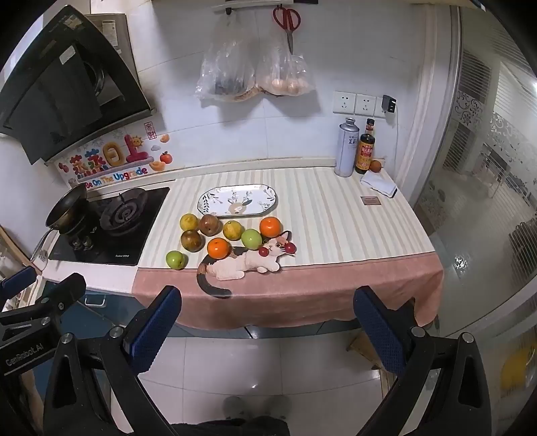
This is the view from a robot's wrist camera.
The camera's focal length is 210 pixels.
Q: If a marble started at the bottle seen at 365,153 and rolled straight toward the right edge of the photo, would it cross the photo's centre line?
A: no
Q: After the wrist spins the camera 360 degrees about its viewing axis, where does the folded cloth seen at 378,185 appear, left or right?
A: right
